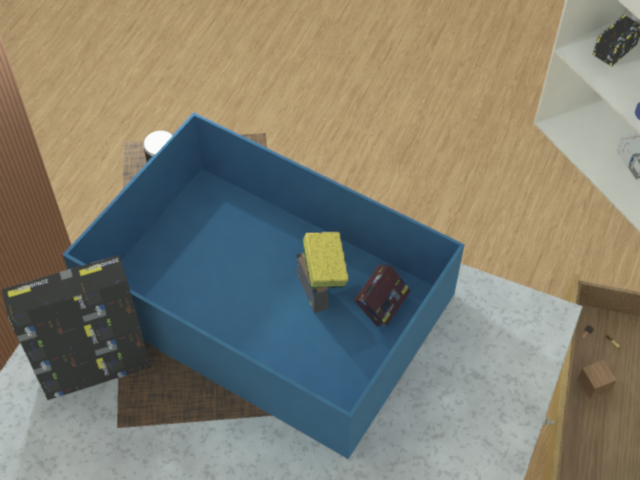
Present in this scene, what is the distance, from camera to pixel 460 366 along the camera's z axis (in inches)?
76.03

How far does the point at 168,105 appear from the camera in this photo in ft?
10.76

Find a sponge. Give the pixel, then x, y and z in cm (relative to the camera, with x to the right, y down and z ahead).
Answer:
(325, 260), at (1.0, 3.8, 193.7)

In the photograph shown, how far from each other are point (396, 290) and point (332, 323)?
13.6 centimetres

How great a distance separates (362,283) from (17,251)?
0.93 meters

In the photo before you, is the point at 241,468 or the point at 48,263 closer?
the point at 241,468

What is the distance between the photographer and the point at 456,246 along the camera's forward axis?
74.27 inches

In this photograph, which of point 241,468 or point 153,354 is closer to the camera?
point 241,468

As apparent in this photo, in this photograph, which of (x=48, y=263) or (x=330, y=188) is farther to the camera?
(x=48, y=263)

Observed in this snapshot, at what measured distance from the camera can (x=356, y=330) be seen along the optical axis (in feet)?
6.46

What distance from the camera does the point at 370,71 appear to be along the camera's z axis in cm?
336.5

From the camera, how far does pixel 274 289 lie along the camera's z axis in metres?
2.02

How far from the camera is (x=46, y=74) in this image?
3.35 meters

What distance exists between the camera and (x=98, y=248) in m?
1.96

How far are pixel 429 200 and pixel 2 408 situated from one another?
60.80 inches

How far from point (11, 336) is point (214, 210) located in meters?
0.79

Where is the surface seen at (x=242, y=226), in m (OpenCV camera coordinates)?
(-0.156, -0.027, 2.105)

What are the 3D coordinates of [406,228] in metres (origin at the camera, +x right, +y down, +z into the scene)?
(0.160, -0.021, 1.933)
